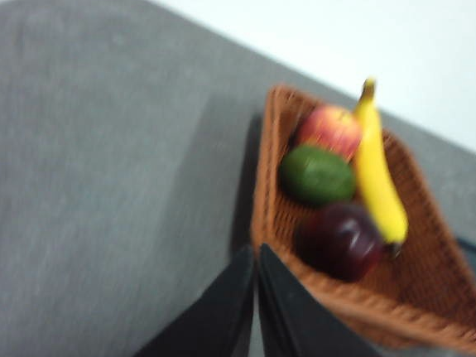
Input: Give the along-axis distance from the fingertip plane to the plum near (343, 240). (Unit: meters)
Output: 0.137 m
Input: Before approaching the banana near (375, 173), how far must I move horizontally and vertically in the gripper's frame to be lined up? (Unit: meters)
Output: 0.127 m to the right / 0.078 m down
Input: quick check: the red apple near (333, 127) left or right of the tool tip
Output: right
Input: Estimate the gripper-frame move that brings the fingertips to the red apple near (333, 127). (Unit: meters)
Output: 0.080 m to the right / 0.031 m down / 0.279 m forward
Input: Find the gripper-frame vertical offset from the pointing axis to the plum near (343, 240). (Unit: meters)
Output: 0.079 m down
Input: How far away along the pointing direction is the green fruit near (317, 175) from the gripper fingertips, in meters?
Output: 0.216 m
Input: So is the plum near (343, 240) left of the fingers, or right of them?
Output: right
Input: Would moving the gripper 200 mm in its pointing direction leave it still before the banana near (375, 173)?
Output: yep
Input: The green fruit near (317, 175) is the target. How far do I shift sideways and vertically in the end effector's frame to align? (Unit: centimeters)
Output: 5.5 cm to the right / 5.9 cm down
